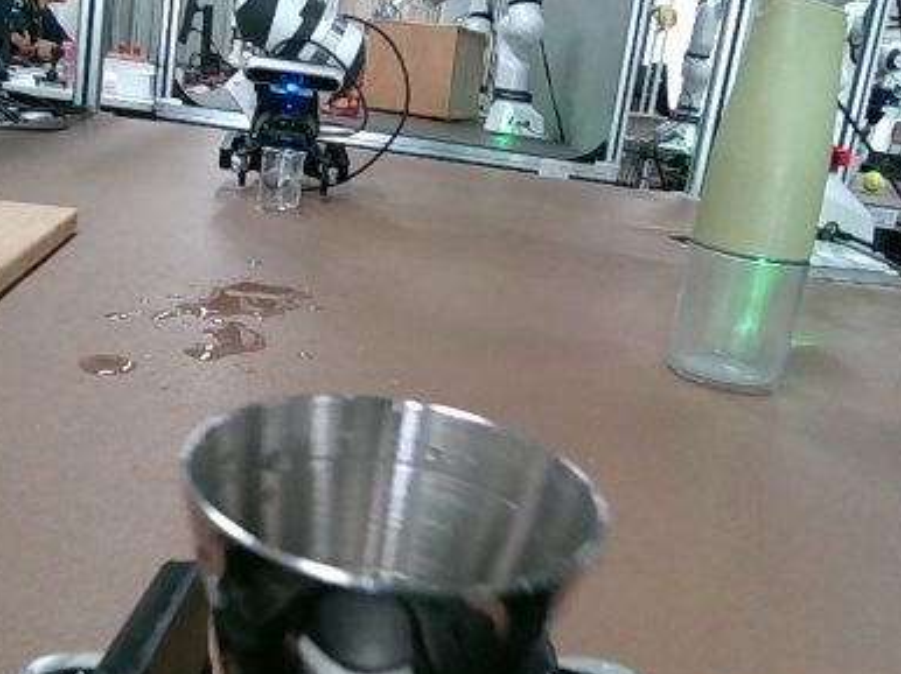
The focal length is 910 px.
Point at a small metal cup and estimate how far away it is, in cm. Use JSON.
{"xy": [390, 546], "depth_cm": 13.6}
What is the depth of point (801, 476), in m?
0.43
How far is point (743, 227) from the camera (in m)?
0.54
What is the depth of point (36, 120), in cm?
149.3
